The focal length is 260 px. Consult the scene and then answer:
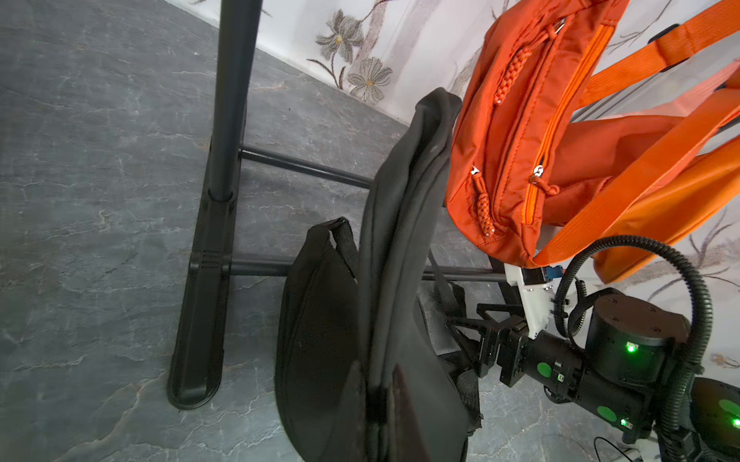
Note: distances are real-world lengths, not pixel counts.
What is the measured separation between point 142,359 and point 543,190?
42.7 cm

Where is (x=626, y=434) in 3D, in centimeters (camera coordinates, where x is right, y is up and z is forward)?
(23.2, -18.0, 23.9)

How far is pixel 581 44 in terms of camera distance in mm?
246

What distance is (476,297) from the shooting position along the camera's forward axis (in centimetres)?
49.7

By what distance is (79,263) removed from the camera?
228 mm

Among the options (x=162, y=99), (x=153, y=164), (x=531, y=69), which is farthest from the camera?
(x=162, y=99)

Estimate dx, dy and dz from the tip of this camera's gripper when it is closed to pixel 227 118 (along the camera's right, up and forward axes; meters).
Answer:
(-0.117, 0.132, 0.107)

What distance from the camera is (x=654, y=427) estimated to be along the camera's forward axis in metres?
0.230

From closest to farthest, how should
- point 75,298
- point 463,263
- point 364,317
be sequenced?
1. point 364,317
2. point 75,298
3. point 463,263

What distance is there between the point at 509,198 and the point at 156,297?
0.381 m

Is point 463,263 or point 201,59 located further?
point 463,263

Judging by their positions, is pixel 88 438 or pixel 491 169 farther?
pixel 491 169

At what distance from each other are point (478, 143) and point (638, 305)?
206 millimetres

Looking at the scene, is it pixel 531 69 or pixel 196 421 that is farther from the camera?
pixel 531 69

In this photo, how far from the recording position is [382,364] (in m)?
0.078

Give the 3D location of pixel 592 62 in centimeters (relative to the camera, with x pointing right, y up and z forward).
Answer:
(21.6, 15.6, 25.7)

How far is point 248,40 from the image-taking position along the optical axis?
0.165 m

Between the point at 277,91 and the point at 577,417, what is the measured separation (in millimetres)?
805

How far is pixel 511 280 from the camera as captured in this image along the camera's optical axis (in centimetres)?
31.7

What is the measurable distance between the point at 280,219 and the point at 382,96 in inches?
16.89

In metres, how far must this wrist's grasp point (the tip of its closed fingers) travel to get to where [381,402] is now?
0.014

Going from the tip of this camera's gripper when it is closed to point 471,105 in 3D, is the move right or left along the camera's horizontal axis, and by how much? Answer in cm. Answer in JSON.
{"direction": "right", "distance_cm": 9.7}

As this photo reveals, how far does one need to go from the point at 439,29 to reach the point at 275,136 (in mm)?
406

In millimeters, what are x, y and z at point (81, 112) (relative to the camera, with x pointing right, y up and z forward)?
(-320, 118, 279)

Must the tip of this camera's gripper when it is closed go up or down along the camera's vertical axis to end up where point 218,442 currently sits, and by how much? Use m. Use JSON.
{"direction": "down", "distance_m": 0.125}

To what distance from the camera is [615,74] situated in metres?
0.313

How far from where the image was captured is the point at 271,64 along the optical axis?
18.92 inches
